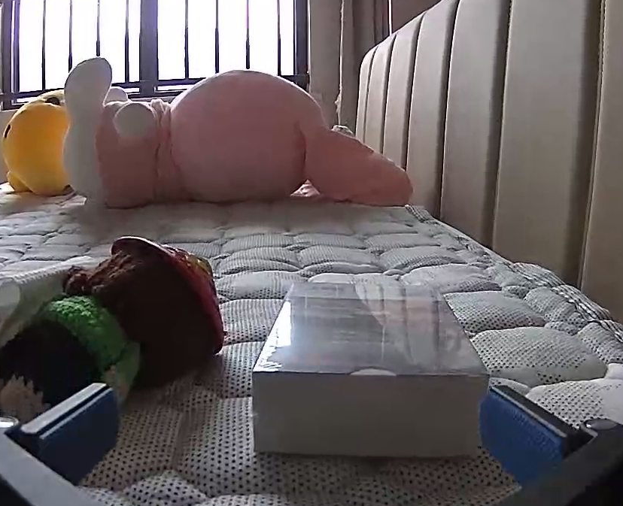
From the surface at (356, 40), how far is the surface at (611, 63)? I need it in cm. Roughly is fine. Format: JSON

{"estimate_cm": 179}

From the surface at (227, 342), how far is the surface at (610, 144)? I need it in cm. Roughly is fine. Format: JSON

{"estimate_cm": 31}

From the surface at (587, 267), how far is the surface at (596, 104)? I need it in cm. Roughly is fine. Format: JSON

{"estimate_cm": 13}

How far away from the viewer does the surface at (356, 40) sit? I need it in cm. Roughly is fine. Format: JSON

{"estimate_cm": 202}

From this vantage point, how far off is the surface at (587, 267)? I need it in cm. Roughly is fine. Format: JSON

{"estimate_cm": 41}

From where this photo was taken, how far away is the surface at (187, 479)? I need it in cm. Roughly is fine. Format: JSON

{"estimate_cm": 18}

